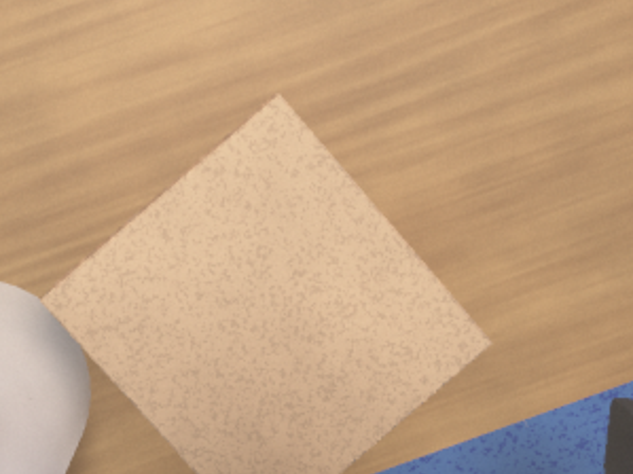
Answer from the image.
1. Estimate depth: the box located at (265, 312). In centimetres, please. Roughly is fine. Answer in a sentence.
It's about 22 centimetres away.
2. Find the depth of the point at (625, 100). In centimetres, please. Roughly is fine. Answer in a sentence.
The point at (625, 100) sits about 24 centimetres away.
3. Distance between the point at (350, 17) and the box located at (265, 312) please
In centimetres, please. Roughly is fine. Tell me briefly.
Approximately 9 centimetres.
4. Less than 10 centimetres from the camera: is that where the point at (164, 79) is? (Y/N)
N
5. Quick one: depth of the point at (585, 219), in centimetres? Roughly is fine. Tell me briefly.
25 centimetres, roughly.
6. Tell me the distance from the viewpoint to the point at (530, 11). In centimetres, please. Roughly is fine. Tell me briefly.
Looks like 23 centimetres.
